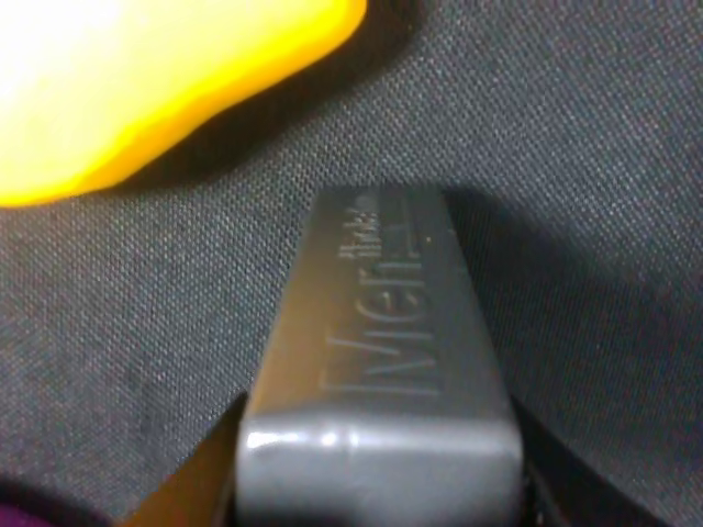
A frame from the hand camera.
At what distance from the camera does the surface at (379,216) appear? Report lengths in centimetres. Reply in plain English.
The depth is 15.7 cm.
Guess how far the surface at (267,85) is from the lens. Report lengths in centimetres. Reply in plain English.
The camera is 15.1 cm from the surface at (267,85).
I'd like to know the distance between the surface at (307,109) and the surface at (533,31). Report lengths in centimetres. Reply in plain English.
About 6.5 cm apart.
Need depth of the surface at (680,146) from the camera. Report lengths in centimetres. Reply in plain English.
Somewhere near 19.1 cm.
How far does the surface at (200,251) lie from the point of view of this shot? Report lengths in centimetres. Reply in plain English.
Roughly 20.1 cm from the viewpoint.
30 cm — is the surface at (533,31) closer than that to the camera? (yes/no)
yes
